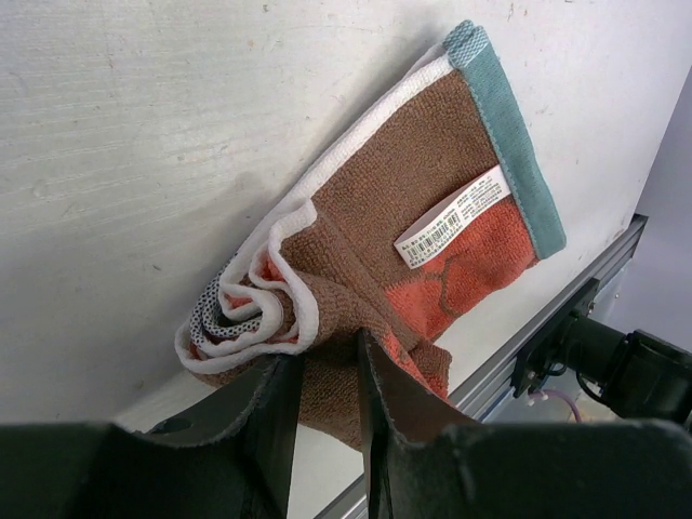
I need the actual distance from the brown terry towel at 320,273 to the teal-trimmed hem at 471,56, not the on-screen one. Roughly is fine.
It comes to 10 cm.
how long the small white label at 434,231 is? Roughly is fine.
Probably 6 cm.
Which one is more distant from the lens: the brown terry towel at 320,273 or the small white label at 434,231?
Looks like the small white label.
